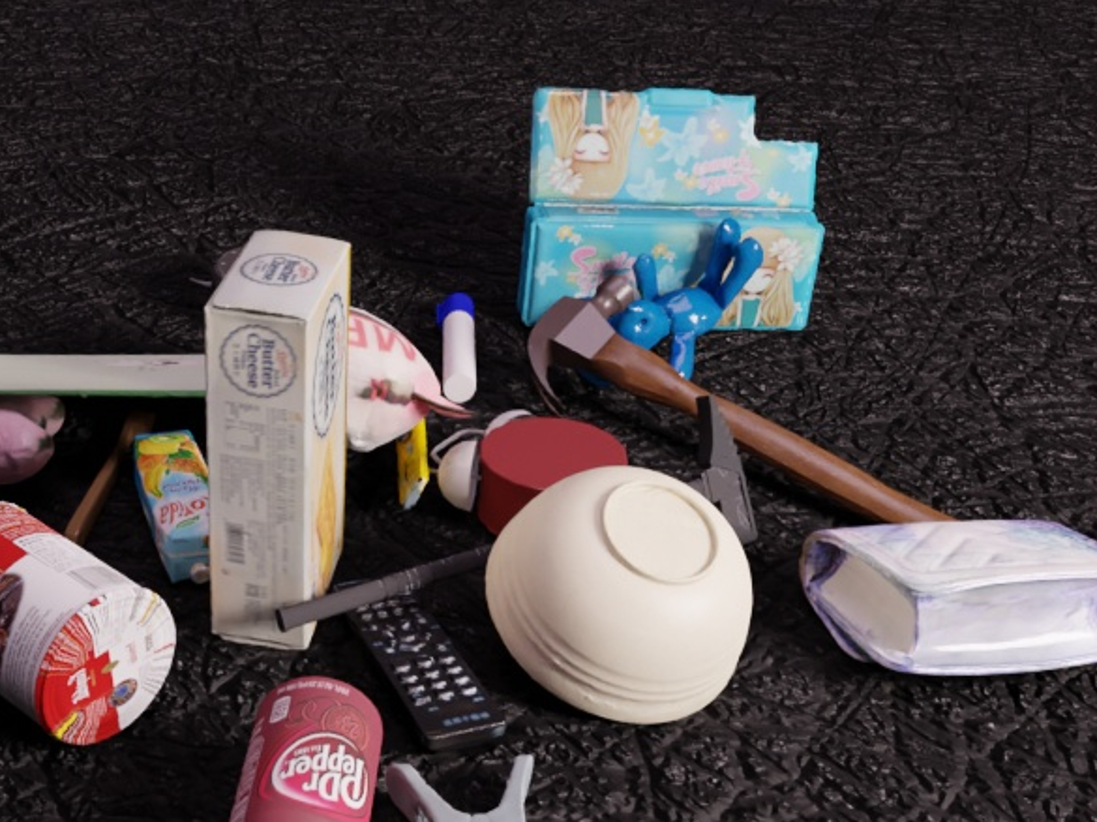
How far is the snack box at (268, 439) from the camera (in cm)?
95.0
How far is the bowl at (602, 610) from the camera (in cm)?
93.4
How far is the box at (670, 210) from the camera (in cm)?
131.0
